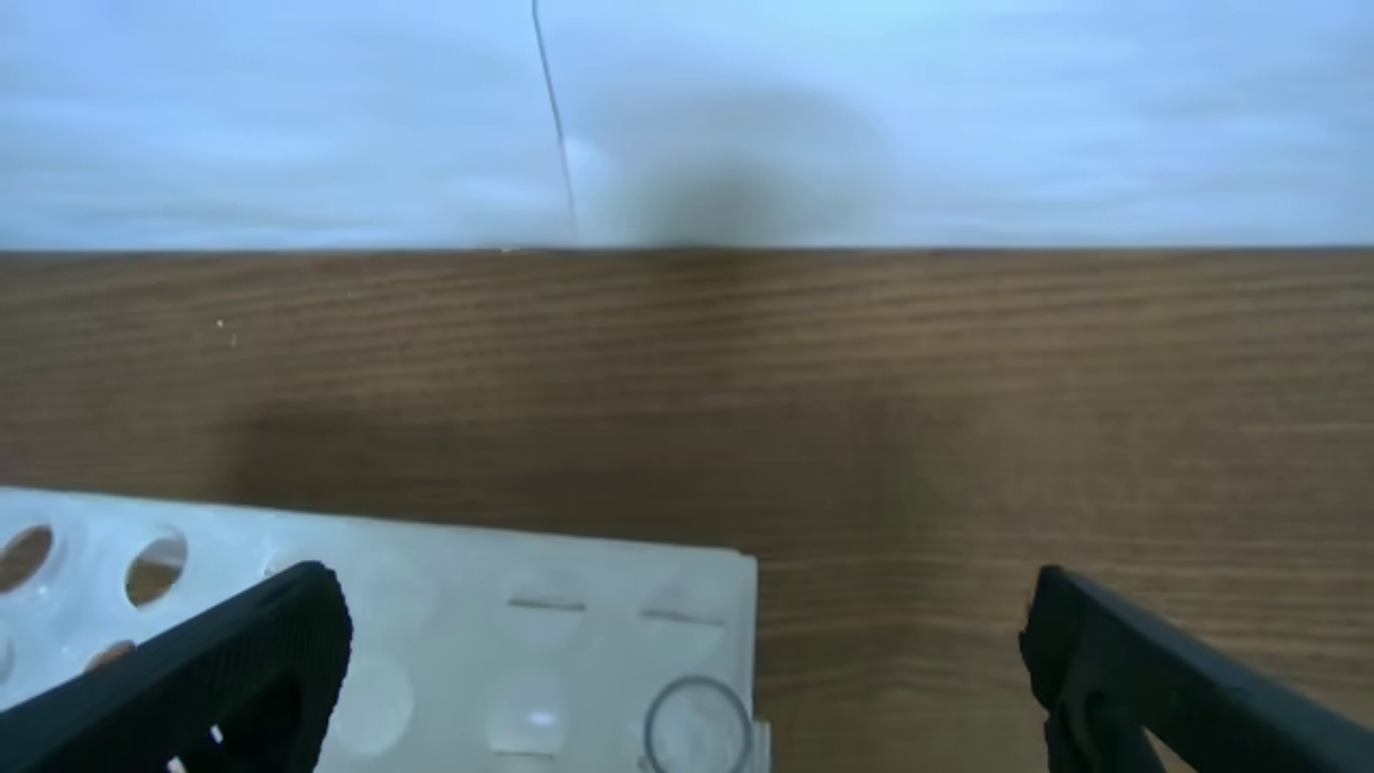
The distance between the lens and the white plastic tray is 15 cm.
